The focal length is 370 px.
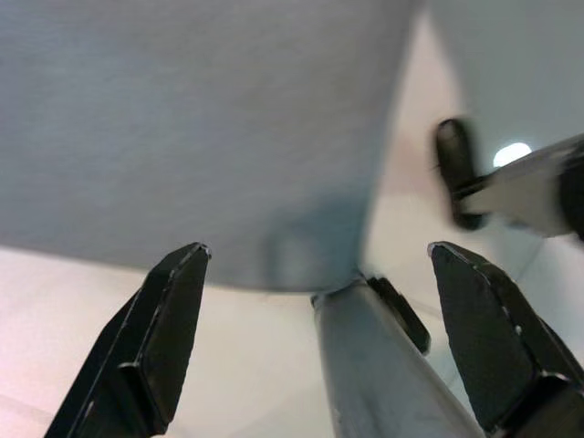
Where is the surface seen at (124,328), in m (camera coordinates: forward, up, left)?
(0.073, -0.022, 0.034)

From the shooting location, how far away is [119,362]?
67 millimetres

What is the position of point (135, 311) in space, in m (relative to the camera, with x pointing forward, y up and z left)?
(0.077, -0.019, 0.033)

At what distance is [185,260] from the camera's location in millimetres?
96

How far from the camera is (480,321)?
86mm

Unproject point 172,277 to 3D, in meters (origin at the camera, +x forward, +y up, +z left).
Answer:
(0.086, -0.014, 0.028)

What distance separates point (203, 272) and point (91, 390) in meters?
0.049

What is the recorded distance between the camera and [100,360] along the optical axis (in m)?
0.068

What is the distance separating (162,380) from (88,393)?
0.053ft

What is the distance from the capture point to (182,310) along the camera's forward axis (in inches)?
3.51

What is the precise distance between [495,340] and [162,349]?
0.071 m

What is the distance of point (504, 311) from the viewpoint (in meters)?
0.077

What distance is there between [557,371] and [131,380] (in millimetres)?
78

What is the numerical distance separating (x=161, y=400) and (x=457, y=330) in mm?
75

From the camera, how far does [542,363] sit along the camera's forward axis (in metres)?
0.067

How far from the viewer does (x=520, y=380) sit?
7.1cm

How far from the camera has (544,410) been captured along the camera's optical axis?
69 millimetres
